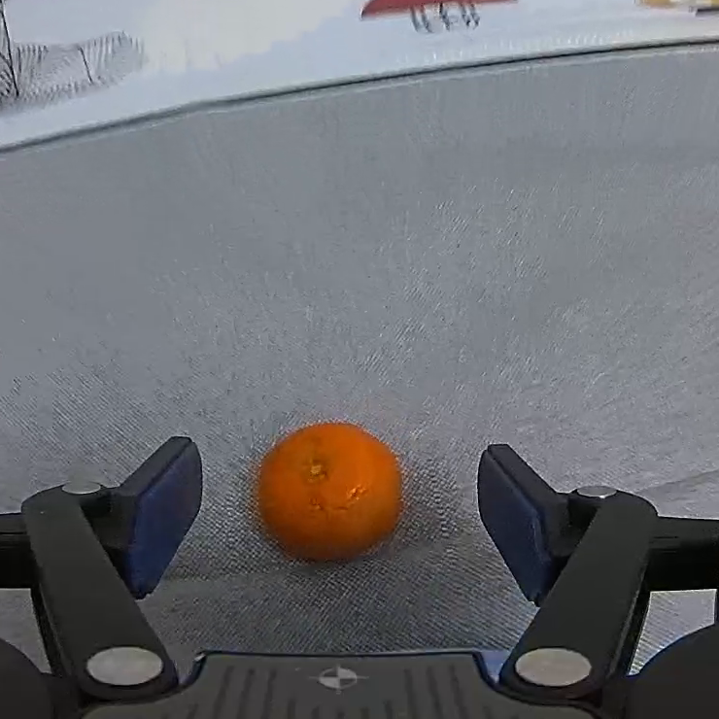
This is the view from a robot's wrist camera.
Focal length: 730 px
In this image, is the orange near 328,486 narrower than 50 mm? Yes
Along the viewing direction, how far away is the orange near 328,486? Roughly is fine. 18 cm
